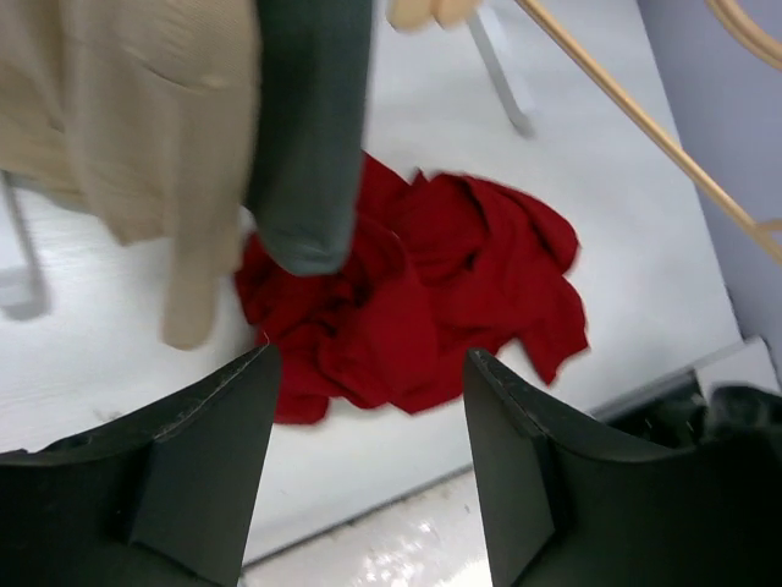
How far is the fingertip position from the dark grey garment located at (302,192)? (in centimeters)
8.8 cm.

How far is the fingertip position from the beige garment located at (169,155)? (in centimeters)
8.6 cm.

